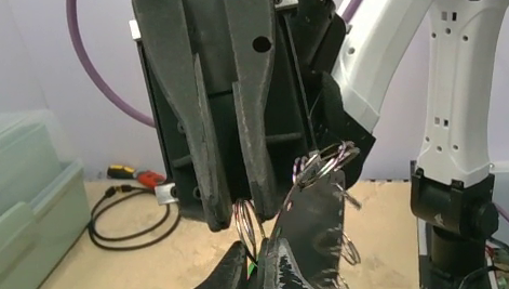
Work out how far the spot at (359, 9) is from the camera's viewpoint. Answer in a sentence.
The z-distance from the camera to the spot at (359, 9) is 362 mm.
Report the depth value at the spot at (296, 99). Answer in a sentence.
Along the camera's viewing axis, the spot at (296, 99) is 209 mm out.
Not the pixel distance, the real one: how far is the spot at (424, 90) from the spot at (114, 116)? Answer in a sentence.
Measured point to point, the spot at (424, 90) and the spot at (114, 116) are 604 mm apart.
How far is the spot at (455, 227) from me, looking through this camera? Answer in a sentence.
Along the camera's viewing axis, the spot at (455, 227) is 473 mm out.
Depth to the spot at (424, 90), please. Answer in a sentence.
From where the picture was taken, the spot at (424, 90) is about 768 mm away.
